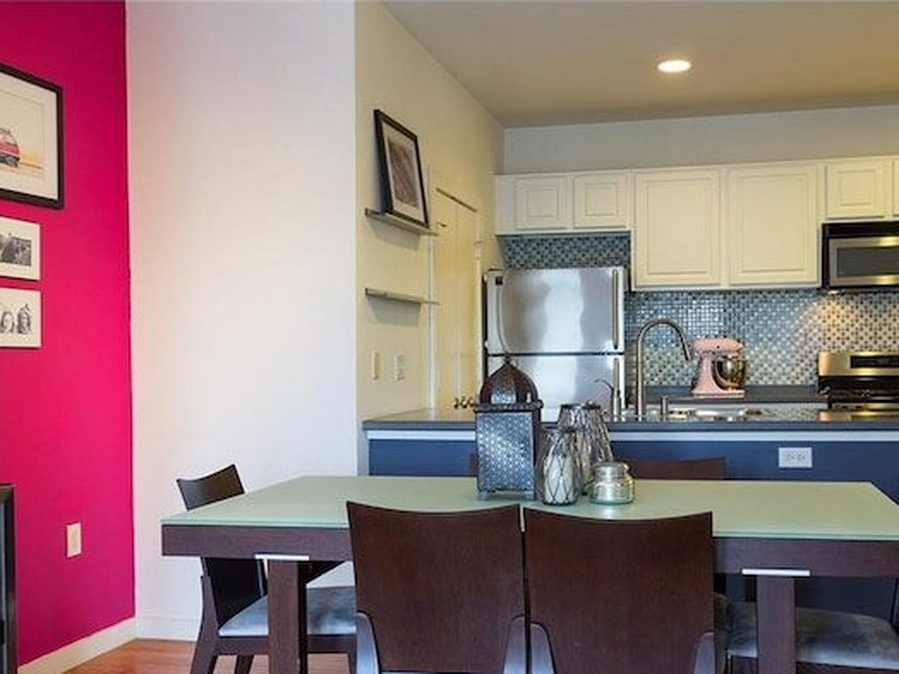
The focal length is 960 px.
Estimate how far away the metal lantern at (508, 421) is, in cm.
225.0
